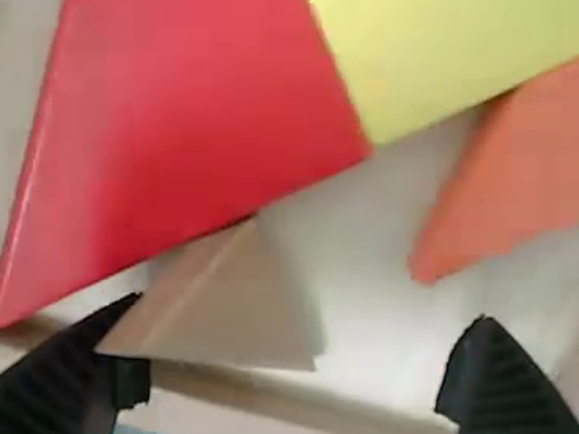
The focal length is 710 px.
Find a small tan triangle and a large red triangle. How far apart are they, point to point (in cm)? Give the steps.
Small tan triangle: pixel (224, 305), depth ≈ 10.4 cm
Large red triangle: pixel (192, 106), depth ≈ 10.4 cm
Offset across the image ≈ 3.0 cm
Depth offset = 10.4 − 10.4 = 0.0 cm
Straight-line distance = √(offset across the image² + depth offset²) = √(3.0² + 0.0²) = 3.0 cm
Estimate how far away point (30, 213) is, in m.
0.111
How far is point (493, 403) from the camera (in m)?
0.103
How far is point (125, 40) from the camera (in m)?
0.100
